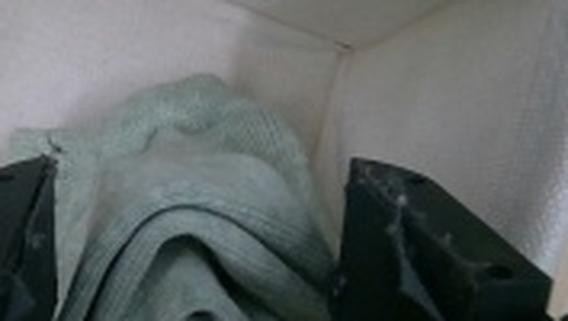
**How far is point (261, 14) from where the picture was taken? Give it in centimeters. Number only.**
18.7

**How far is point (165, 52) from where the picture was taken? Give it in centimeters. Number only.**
18.3

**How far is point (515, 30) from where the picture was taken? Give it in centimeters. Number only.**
11.5

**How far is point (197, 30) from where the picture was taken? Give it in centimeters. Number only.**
18.4

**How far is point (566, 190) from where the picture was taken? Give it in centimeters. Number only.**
9.4

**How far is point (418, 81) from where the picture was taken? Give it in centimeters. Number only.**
14.3

